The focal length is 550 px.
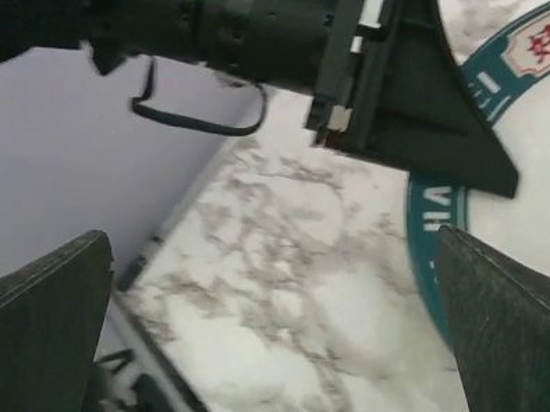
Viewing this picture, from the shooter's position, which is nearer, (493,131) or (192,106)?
(493,131)

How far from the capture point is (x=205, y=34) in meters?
0.227

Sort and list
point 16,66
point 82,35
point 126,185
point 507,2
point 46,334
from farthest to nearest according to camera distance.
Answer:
1. point 126,185
2. point 16,66
3. point 507,2
4. point 82,35
5. point 46,334

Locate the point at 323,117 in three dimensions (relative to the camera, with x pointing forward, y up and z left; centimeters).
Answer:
(21.5, 3.5, -1.9)

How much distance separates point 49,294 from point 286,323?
1.219 feet

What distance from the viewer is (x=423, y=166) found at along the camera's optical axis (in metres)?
0.242

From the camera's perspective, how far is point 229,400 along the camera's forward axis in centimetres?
46.8

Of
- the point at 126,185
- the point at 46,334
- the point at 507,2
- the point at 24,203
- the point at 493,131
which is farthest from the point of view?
the point at 126,185

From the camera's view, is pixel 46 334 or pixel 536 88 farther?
pixel 536 88

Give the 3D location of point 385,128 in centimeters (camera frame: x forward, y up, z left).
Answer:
(24.0, 3.4, -4.9)

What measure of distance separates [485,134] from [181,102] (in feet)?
1.595

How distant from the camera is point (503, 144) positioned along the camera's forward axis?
25.5 centimetres

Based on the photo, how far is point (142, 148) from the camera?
0.665m

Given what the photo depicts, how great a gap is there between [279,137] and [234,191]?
0.257ft

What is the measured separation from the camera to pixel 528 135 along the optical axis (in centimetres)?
25.0

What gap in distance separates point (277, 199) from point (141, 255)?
22.8cm

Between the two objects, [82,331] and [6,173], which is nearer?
[82,331]

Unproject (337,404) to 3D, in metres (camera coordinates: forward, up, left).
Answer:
(0.403, -0.143, -0.046)

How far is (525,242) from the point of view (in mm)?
243

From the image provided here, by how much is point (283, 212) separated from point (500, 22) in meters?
0.272

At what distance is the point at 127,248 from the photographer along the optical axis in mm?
697

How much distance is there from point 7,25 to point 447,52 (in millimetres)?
177

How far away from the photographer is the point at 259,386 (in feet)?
1.494
